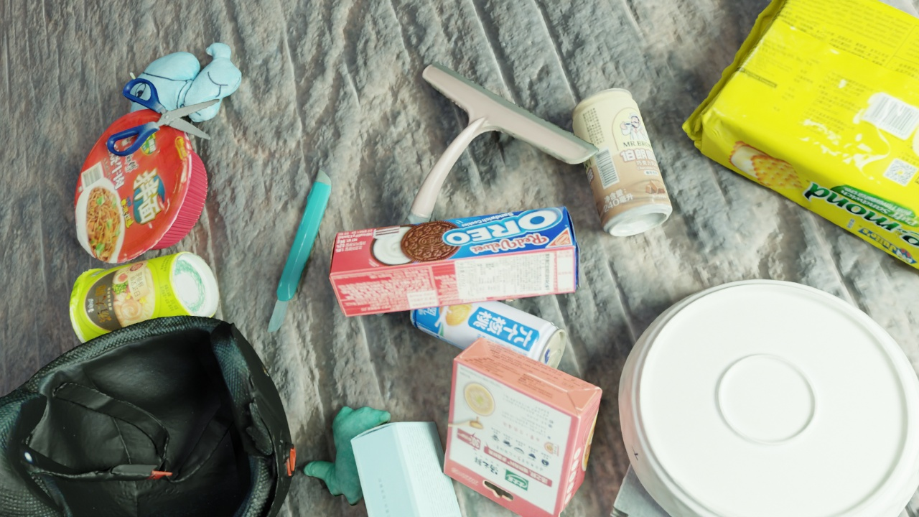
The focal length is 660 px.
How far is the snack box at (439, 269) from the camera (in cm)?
56.9
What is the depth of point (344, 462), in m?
0.62
